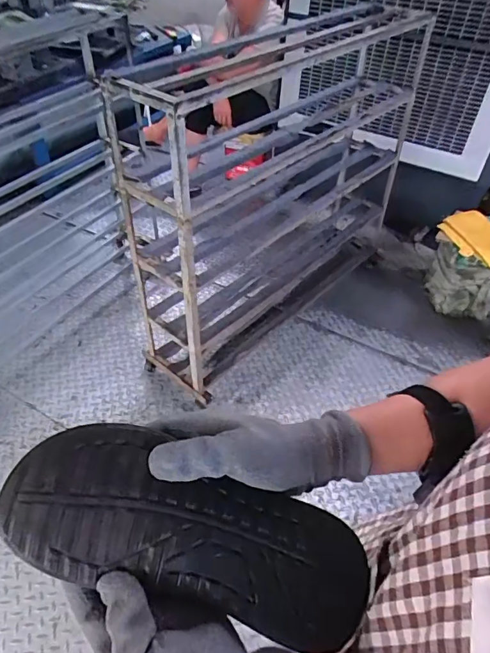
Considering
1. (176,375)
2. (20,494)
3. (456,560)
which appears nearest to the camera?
(456,560)

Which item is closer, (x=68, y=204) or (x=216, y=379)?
(x=216, y=379)

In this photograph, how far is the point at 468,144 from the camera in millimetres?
2198

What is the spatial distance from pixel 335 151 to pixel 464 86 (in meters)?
0.649

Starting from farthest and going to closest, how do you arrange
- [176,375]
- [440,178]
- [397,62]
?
1. [440,178]
2. [397,62]
3. [176,375]

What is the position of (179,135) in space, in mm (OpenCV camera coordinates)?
(-142, -413, 976)

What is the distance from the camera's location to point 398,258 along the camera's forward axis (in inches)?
94.85

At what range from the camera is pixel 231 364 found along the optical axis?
5.906 feet

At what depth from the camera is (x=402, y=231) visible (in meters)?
2.459

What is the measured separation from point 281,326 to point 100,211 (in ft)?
3.414

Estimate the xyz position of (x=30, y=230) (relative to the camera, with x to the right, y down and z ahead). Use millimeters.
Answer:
(-938, -419, 1948)

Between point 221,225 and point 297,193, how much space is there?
32.9cm

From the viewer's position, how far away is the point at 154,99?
0.986m

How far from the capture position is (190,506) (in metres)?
0.329

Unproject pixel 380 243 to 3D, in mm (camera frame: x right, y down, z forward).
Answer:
(732, -449, 2479)

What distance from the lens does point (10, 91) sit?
7.541 feet

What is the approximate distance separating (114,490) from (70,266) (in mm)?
2035

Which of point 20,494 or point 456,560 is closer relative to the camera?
point 456,560

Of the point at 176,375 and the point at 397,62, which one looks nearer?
the point at 176,375

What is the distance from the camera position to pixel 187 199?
109.6cm

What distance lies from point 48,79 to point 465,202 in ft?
7.699

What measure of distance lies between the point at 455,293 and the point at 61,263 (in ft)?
6.005

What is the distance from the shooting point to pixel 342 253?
2.330m
